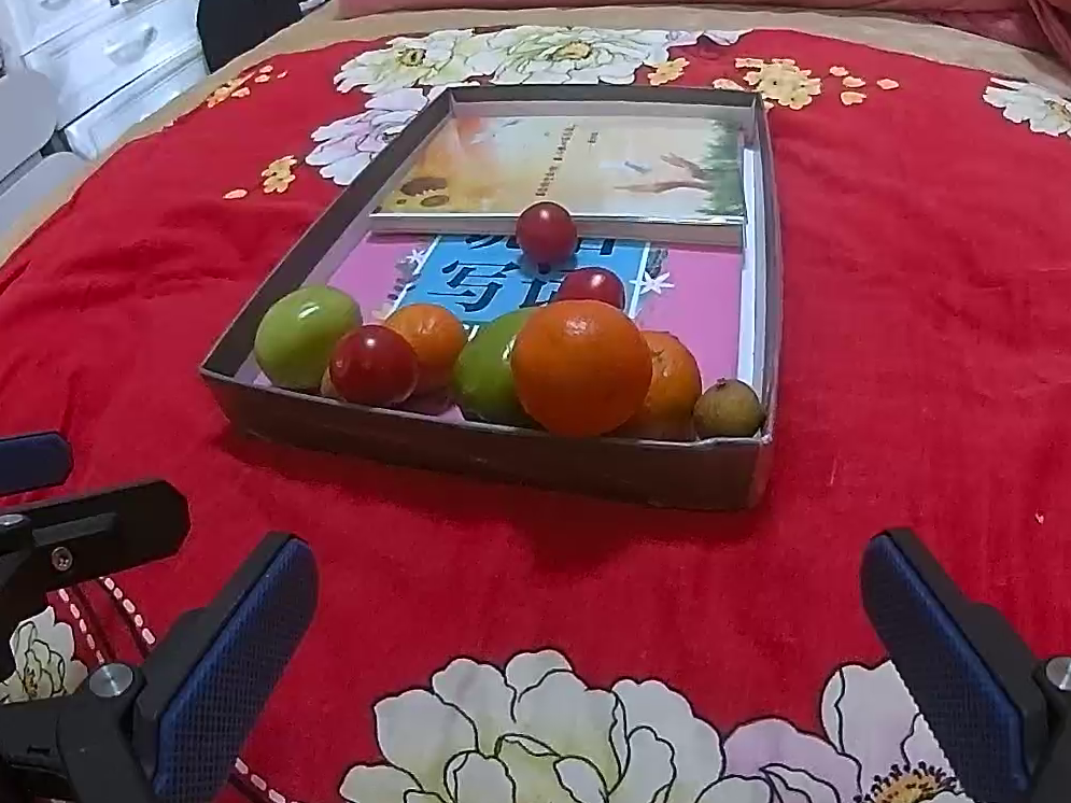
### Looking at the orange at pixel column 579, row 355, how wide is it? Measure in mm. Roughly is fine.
40 mm.

